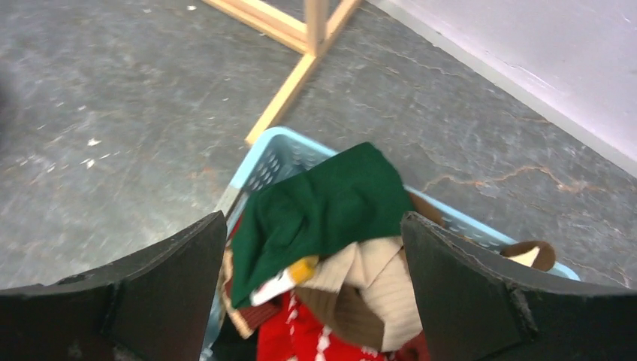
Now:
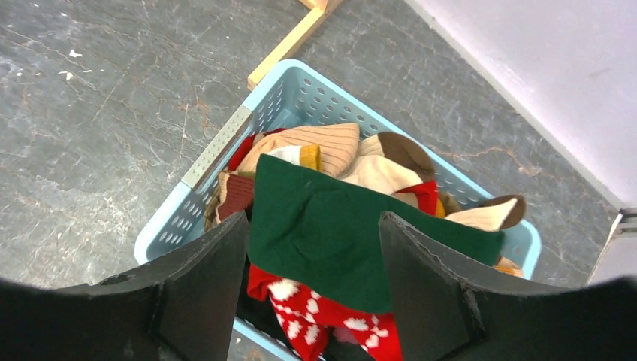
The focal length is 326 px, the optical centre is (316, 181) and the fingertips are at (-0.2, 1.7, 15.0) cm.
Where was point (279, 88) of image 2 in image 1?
[268, 155]
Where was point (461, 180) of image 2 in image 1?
[475, 227]
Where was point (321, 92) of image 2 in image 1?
[312, 152]
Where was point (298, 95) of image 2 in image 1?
[292, 155]
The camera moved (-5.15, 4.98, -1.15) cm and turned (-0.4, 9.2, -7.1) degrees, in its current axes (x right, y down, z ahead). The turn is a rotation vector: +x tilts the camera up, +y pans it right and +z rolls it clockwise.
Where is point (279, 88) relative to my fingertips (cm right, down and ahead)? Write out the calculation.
In image 1: (268, 155)
Lens distortion: small
Corrected for the turn = (268, 155) rotated by (0.4, -9.2, 7.1) degrees = (217, 142)
Shift in x = 217 - 279 = -62 px
Pixels from centre = 217 - 316 = -99 px
Depth = (focal length * move right - pixels from centre * move ahead) / shift = (326 * (-5.15) - (-99) * (-1.15)) / (-62) = (-1678.9 - 113.85) / (-62) = -1792.75 / (-62) = 28.9 cm
Right of the camera = (x - centre x) * depth / focal length = (279 - 316) * 28.9 / 326 = -3.3 cm
Down from the camera = (y - centre y) * depth / focal length = (88 - 181) * 28.9 / 326 = -8.2 cm
Offset = (right, down, depth) - fingertips = (-3.3, -8.2, 28.9) - (-0.2, 1.7, 15.0) = (-3.1, -9.9, 13.9) cm
Between the fingers? no
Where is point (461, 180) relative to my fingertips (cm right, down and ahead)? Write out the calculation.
In image 1: (475, 227)
Lens distortion: small
Corrected for the turn = (475, 227) rotated by (0.4, -9.2, 7.1) degrees = (408, 237)
Shift in y = 237 - 180 = 57 px
Pixels from centre = 237 - 181 = 56 px
Depth = (focal length * move down - pixels from centre * move ahead) / shift = (326 * 4.98 - 56 * (-1.15)) / 57 = (1623.48 - (-64.4)) / 57 = 1687.88 / 57 = 29.6 cm
Right of the camera = (x - centre x) * depth / focal length = (461 - 316) * 29.6 / 326 = 13.2 cm
Down from the camera = (y - centre y) * depth / focal length = (180 - 181) * 29.6 / 326 = -0.1 cm
Offset = (right, down, depth) - fingertips = (13.2, -0.1, 29.6) - (-0.2, 1.7, 15.0) = (13.4, -1.8, 14.6) cm
Between the fingers? no
